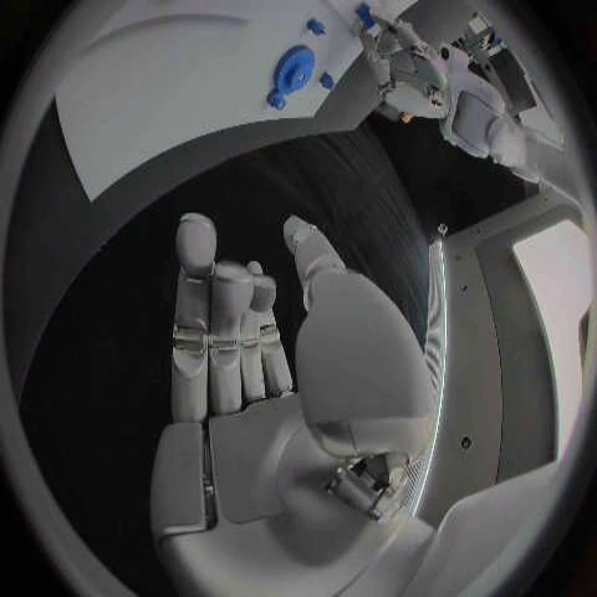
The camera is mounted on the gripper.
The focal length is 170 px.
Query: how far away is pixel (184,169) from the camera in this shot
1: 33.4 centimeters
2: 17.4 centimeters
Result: 2
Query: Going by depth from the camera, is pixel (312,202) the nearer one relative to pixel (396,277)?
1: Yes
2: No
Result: 1
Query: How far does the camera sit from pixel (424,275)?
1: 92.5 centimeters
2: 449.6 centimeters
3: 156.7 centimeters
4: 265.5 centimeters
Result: 3
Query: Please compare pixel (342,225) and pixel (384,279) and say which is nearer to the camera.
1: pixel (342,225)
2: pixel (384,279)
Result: 1
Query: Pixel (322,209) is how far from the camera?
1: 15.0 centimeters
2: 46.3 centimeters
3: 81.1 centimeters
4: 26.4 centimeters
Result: 3
